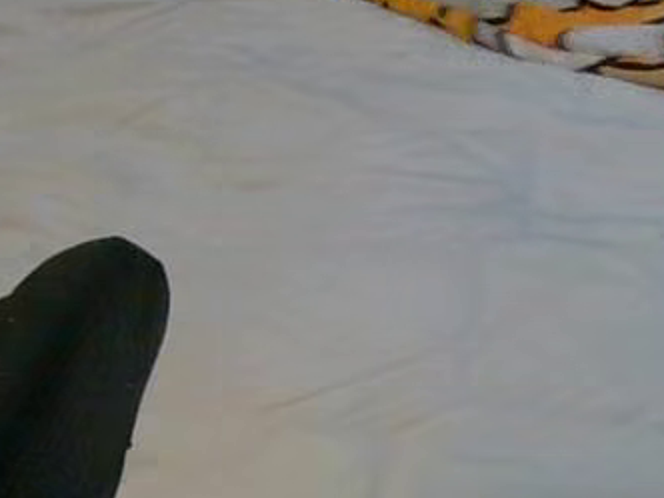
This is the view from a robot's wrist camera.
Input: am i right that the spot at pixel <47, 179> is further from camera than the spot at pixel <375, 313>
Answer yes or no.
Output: yes
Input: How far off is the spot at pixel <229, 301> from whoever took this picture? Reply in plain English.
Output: Along the camera's viewing axis, the spot at pixel <229, 301> is 40.8 centimetres out.
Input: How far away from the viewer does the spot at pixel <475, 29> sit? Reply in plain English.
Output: The camera is separated from the spot at pixel <475, 29> by 57.4 centimetres.
